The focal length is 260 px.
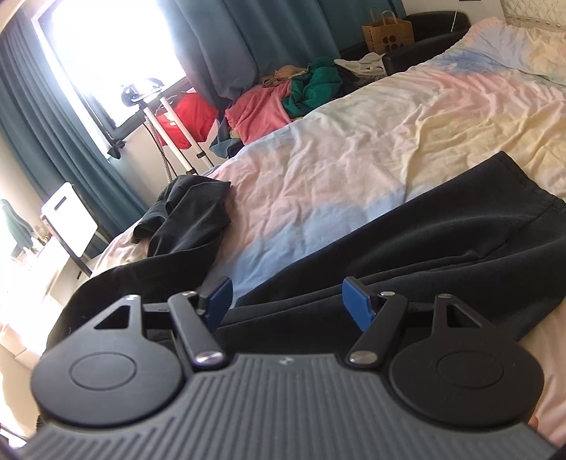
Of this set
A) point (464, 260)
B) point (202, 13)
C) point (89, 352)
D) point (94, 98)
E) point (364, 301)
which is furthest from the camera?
point (94, 98)

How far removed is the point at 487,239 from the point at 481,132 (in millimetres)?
283

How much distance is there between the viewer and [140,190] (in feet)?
5.723

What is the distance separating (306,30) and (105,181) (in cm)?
169.2

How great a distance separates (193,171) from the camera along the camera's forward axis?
1226mm

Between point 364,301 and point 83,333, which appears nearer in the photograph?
point 83,333

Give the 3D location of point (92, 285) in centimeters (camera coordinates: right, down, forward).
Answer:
(-40.2, 13.3, 42.0)

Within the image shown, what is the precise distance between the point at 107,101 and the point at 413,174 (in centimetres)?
200.1

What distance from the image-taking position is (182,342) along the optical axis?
6.4 centimetres

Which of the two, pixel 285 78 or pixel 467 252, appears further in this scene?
pixel 285 78

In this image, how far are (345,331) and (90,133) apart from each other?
1.970m

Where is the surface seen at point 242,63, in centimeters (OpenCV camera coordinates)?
(-28.0, -94.8, 138.5)

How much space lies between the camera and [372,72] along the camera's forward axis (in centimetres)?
115.5

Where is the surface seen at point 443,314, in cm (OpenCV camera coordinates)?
(5.1, 3.1, 7.2)

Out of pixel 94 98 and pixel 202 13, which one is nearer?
pixel 202 13

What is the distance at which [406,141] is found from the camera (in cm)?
46.4

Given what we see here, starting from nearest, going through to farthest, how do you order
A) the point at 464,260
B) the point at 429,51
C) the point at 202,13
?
the point at 464,260, the point at 429,51, the point at 202,13

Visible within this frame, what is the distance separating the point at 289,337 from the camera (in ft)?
0.841

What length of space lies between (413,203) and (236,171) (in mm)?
442

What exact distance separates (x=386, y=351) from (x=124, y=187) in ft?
6.513

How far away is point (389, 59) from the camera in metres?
0.944

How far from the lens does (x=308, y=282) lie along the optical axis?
306 millimetres

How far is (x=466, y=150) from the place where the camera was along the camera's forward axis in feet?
1.245
